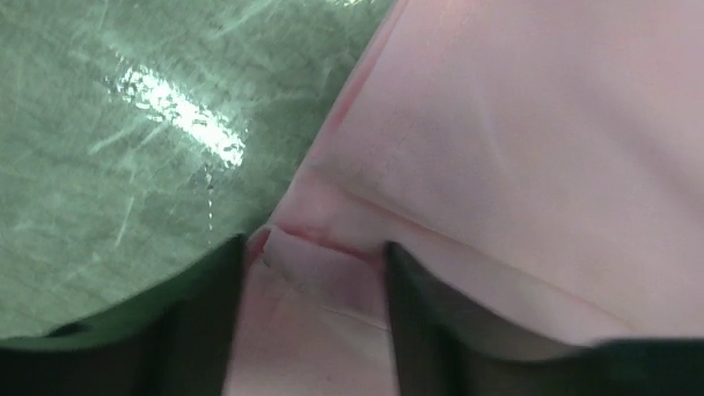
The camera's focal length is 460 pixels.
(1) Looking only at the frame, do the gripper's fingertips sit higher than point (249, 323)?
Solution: yes
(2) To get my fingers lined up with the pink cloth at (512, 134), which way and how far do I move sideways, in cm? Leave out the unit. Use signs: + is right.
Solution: +6.3
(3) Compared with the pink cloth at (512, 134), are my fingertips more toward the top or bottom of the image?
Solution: bottom
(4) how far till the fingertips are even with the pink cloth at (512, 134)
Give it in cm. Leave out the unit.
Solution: 2.6
